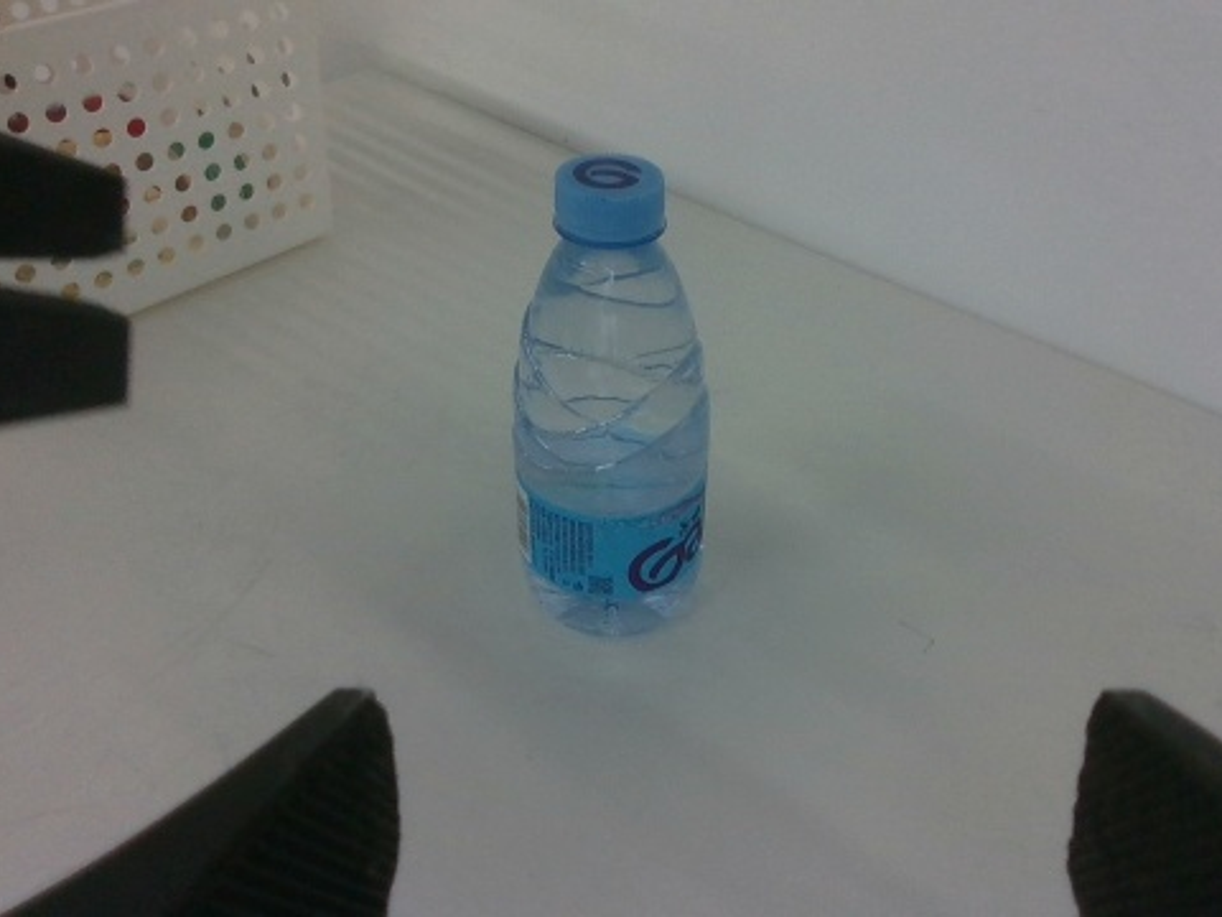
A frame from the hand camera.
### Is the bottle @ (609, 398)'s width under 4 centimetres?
No.

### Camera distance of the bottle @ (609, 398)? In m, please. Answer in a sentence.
The bottle @ (609, 398) lies at roughly 0.344 metres from the camera.

